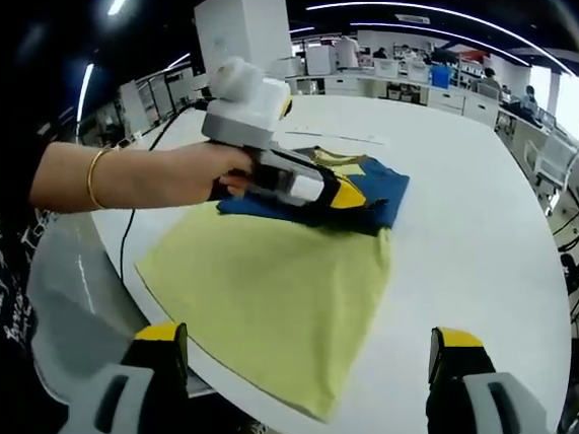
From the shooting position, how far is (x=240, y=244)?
293 mm

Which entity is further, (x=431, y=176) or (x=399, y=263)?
(x=431, y=176)

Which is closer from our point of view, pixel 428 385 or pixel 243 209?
pixel 428 385

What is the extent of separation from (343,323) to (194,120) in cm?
140.8

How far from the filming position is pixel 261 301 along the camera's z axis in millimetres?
222

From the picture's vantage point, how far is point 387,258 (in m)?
0.234

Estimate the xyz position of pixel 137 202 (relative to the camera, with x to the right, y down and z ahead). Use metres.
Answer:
(-0.141, -0.016, 0.161)

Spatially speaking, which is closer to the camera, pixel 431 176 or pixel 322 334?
pixel 322 334

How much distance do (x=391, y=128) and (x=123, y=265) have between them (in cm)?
76.2

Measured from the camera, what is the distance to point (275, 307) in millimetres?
214

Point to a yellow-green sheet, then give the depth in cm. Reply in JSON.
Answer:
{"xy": [272, 293], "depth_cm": 22.9}

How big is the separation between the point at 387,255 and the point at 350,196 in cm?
9.0

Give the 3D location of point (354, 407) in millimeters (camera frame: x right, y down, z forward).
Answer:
(53, 163, 123)

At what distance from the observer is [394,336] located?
0.165 metres

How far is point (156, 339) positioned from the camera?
76 millimetres

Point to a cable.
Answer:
[123,241]

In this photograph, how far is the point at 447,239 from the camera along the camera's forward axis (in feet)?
0.772

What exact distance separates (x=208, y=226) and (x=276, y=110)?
9.36 inches

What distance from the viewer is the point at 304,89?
2.858 metres

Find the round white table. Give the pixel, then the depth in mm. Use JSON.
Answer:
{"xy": [475, 243], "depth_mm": 218}

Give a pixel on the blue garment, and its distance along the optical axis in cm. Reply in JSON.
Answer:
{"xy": [373, 188], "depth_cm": 33.1}
